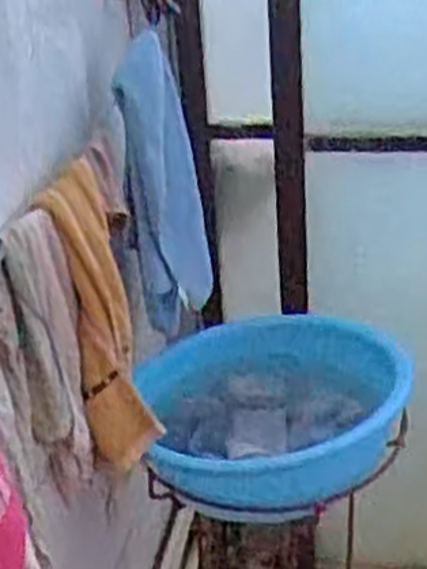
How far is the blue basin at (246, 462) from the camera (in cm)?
126.6
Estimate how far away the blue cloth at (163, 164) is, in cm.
130.2
